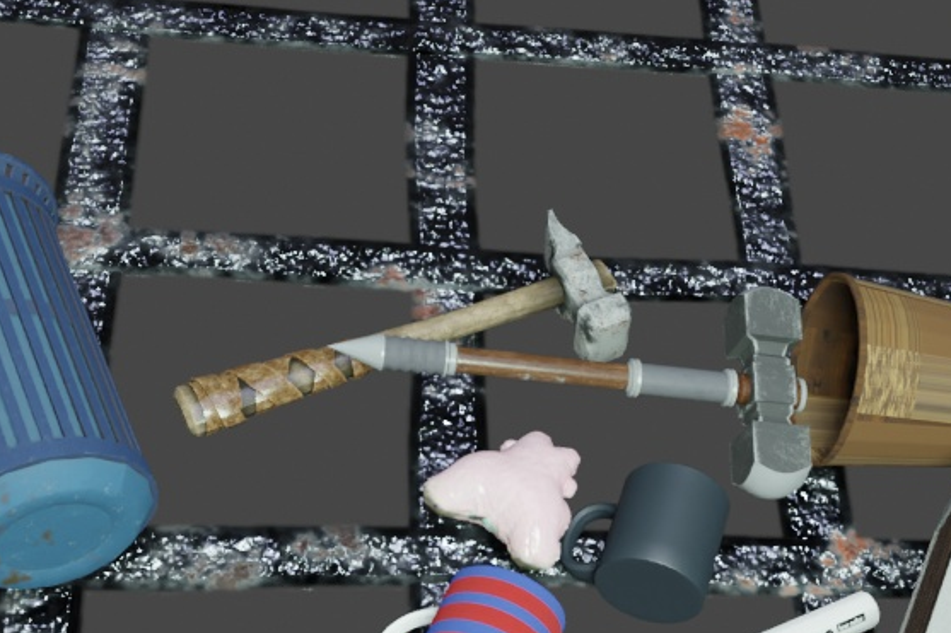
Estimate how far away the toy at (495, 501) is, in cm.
101.8
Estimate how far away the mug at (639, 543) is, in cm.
100.9
